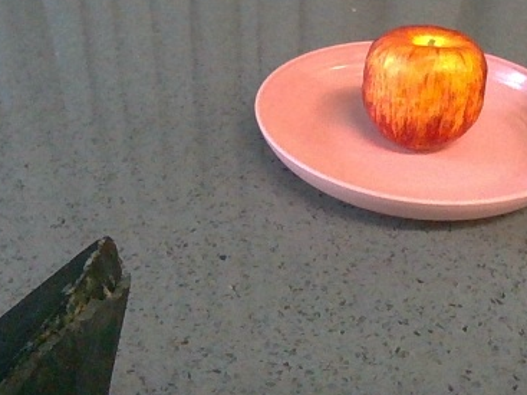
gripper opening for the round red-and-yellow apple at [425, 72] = 7cm
